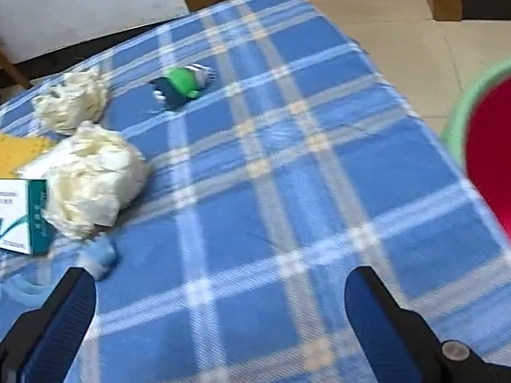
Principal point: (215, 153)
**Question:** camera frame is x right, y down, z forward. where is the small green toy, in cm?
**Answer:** (-2.8, -6.5, 29.0)

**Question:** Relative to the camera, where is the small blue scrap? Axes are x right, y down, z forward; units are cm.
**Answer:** (-6.7, 5.0, 20.9)

